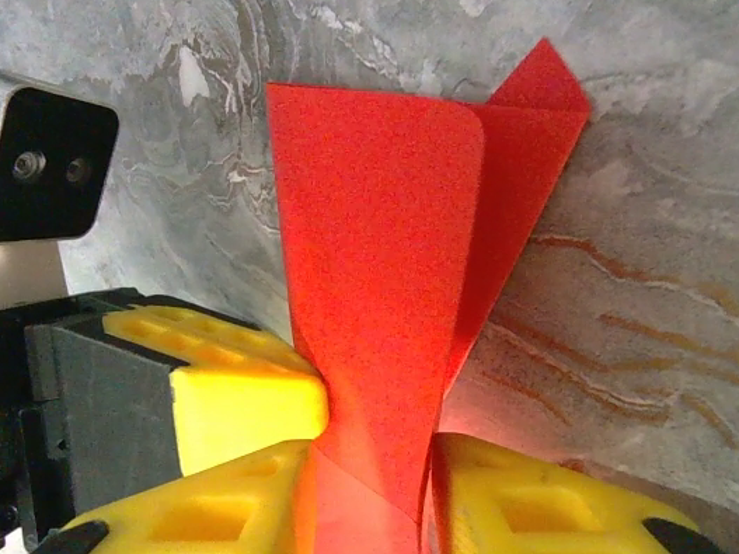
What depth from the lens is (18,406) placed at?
0.143 metres

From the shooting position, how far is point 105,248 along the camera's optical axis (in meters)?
0.326

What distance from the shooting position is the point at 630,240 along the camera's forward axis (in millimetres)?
75

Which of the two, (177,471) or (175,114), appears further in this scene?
(175,114)

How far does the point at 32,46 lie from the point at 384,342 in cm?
35.7

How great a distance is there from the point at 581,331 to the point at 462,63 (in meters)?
0.047

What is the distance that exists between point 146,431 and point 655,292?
112 mm

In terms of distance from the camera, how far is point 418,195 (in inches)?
3.92

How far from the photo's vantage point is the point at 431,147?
0.095 meters

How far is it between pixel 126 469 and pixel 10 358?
4.3 centimetres

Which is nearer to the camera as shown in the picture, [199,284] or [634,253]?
[634,253]

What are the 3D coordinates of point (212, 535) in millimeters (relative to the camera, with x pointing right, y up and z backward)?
(-21, -35, -75)

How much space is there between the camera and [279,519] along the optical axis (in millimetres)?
66

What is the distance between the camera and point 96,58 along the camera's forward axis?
0.243 m

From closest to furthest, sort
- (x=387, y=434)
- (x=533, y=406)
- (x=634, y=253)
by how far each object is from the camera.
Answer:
(x=634, y=253)
(x=533, y=406)
(x=387, y=434)

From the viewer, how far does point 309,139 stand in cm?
12.1

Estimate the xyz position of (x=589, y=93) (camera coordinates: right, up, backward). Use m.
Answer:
(0.030, 0.025, -0.073)

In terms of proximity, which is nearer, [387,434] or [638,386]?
[638,386]

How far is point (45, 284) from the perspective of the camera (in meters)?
0.161

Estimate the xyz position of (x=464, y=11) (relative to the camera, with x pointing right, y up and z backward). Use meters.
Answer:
(0.015, 0.042, -0.085)

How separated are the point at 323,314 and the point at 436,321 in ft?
0.119

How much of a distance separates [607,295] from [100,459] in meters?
0.122

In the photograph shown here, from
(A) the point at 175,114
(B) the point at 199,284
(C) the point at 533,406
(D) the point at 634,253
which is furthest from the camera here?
(B) the point at 199,284
